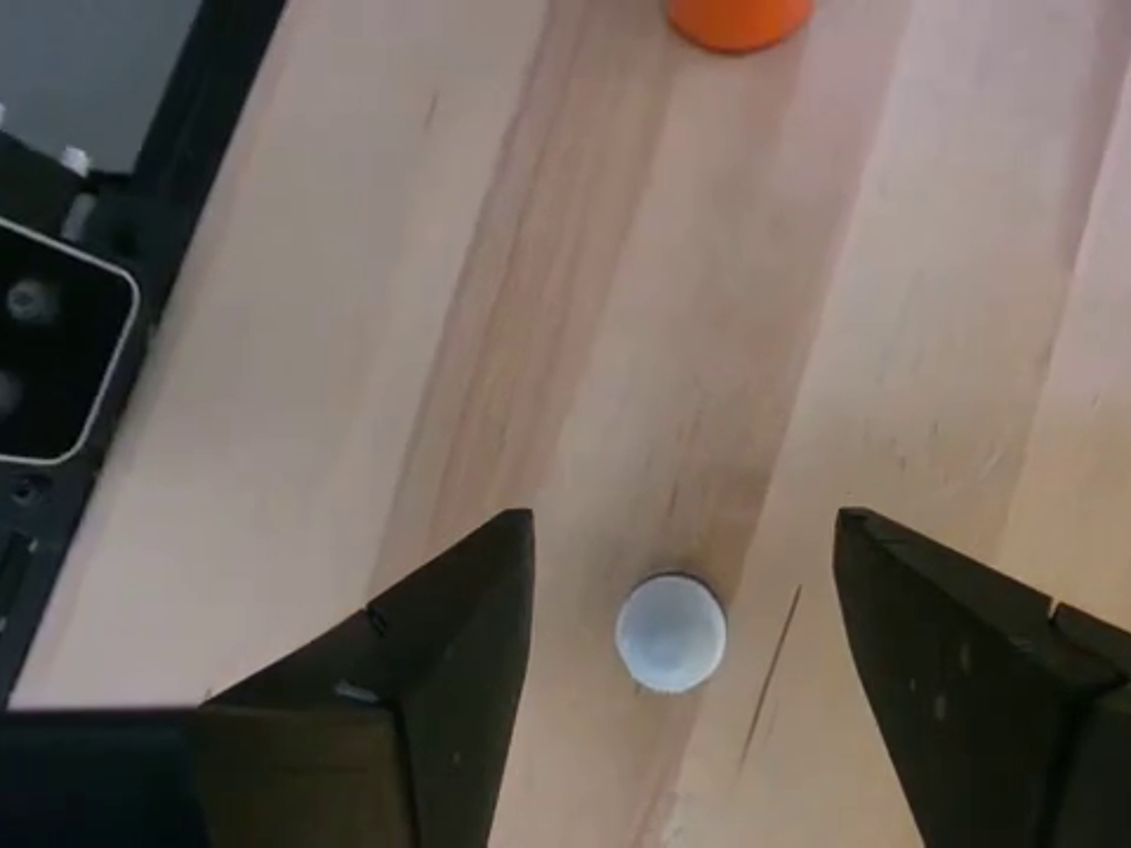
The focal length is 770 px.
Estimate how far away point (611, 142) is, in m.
0.168
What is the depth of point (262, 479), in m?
0.165
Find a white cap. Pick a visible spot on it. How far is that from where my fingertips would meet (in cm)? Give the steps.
Where the fingertips would meet: pixel (702, 553), depth ~ 10.9 cm
White cap: pixel (670, 634), depth ~ 11.8 cm
Forward = object depth - fingertip depth = 11.8 - 10.9 = 0.9 cm
Right of the fingertips ~ -0.4 cm
Down from the fingertips ~ 1.4 cm
Straight-line distance = sqrt(forward**2 + right**2 + down**2) = sqrt(0.9**2 + (-0.4)**2 + 1.4**2) = 1.7 cm
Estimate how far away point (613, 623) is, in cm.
15.4
